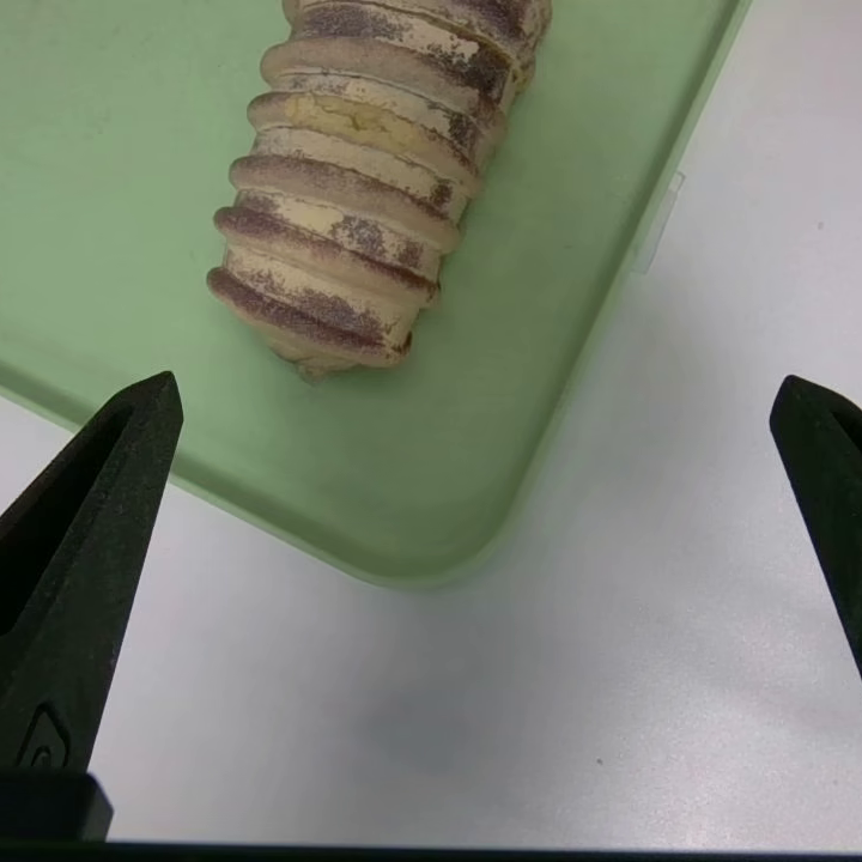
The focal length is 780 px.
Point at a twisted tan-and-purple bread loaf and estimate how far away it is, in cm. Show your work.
Pixel: (396, 76)
Endpoints: (252, 122), (467, 202)
Apparent size = √((467 - 252)² + (202 - 122)²) = 229 px
Real size ≈ 6.1 cm
Depth = focal length × real size / apparent size = 780 × 6.1 / 229 = 20.8 cm
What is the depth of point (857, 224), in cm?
20.8
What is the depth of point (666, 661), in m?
0.21
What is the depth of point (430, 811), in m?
0.22
